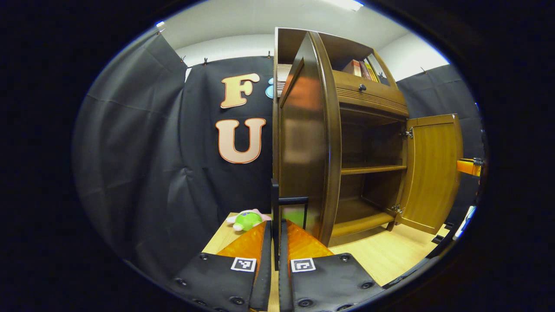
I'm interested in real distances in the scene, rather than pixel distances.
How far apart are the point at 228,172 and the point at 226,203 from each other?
0.889 ft

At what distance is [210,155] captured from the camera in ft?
2.806

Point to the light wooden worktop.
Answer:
(381, 256)

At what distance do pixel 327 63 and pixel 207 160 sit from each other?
92.6 cm

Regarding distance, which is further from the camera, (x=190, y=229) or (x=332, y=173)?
(x=190, y=229)

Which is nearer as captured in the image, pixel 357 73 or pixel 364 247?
pixel 364 247

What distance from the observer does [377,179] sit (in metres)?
0.620

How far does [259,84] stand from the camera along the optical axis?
0.844 meters

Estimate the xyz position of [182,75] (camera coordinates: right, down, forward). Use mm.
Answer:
(-767, -768, 735)

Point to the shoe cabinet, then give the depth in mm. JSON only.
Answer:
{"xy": [369, 130], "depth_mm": 678}

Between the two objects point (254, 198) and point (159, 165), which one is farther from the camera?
point (254, 198)

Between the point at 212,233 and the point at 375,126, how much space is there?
137.9 centimetres

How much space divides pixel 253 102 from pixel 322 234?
35.40 inches

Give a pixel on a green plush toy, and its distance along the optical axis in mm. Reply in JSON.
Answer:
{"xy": [248, 219], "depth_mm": 607}

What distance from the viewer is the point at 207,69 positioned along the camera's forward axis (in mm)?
856

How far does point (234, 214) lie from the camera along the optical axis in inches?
32.95

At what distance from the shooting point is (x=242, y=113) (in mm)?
831

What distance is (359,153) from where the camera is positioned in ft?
2.368

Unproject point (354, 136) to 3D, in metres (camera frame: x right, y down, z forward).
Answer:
(0.449, -0.140, 0.703)

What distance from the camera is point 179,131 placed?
0.759m
